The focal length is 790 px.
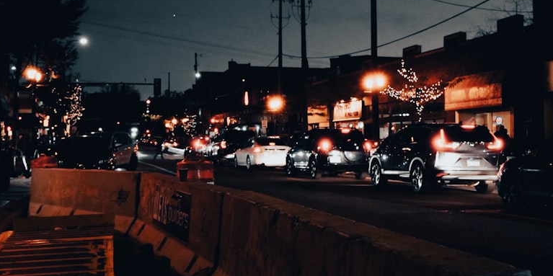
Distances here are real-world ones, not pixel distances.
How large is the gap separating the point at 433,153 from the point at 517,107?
15.3m

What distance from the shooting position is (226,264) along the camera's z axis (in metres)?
7.20

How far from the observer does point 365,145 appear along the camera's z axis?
1039 inches

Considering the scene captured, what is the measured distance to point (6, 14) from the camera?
34.8 meters

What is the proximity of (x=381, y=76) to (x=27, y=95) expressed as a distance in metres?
15.5

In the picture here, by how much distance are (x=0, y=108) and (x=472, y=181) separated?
93.1ft

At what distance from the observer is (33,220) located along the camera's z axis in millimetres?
10423

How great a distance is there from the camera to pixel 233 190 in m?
7.64

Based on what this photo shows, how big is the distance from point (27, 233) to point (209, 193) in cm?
325

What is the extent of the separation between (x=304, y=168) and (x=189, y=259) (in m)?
18.5

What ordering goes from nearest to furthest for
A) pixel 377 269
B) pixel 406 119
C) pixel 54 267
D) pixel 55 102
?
1. pixel 377 269
2. pixel 54 267
3. pixel 406 119
4. pixel 55 102

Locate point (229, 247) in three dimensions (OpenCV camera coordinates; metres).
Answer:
(-0.42, 0.98, 7.14)

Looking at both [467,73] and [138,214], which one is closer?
[138,214]

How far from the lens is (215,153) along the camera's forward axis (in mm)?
37879

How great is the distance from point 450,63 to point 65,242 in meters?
30.3

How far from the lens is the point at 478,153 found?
60.4ft

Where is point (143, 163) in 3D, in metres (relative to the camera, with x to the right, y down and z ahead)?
(-6.52, 1.27, 39.19)

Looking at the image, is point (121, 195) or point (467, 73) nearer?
point (121, 195)

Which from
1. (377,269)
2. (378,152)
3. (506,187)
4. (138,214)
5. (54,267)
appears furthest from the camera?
(378,152)

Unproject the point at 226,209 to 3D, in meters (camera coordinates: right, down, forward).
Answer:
(-0.46, 0.66, 7.37)

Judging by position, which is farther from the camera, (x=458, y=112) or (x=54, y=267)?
(x=458, y=112)

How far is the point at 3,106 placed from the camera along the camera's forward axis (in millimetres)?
44536

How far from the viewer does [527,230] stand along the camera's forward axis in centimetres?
1173
